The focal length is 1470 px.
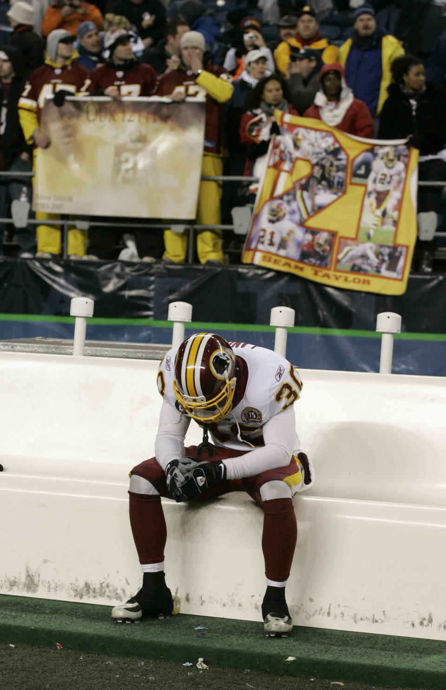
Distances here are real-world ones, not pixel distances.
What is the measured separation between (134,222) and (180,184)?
98 centimetres

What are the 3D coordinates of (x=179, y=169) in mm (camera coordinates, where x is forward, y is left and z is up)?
(11148, 334, 1339)

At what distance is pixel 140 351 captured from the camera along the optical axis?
8.16 metres

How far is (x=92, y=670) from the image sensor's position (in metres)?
4.42

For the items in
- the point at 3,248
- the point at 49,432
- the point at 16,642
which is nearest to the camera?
the point at 16,642

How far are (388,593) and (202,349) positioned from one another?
1.05 metres

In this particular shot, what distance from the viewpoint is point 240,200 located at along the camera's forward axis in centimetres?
1189

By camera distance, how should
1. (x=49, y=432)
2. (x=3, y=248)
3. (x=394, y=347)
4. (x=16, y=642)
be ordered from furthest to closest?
(x=3, y=248) → (x=394, y=347) → (x=49, y=432) → (x=16, y=642)

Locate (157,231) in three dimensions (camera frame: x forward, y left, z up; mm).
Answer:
(11883, 529, 922)

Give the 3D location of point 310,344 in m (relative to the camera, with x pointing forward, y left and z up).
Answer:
(10.77, -0.64, 0.01)

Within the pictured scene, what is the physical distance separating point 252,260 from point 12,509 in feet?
18.9

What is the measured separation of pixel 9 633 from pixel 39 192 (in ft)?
24.0

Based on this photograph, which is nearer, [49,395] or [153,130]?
[49,395]

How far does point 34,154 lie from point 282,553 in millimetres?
7684

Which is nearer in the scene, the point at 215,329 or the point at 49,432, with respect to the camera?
the point at 49,432

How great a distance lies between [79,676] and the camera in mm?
4332

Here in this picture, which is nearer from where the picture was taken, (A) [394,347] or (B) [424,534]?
(B) [424,534]

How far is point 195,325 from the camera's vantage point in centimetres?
1089

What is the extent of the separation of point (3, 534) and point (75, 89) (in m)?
7.00

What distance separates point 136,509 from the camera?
198 inches

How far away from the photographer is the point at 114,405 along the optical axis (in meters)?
7.02

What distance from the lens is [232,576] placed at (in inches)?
204

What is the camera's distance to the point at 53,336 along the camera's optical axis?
1166 cm
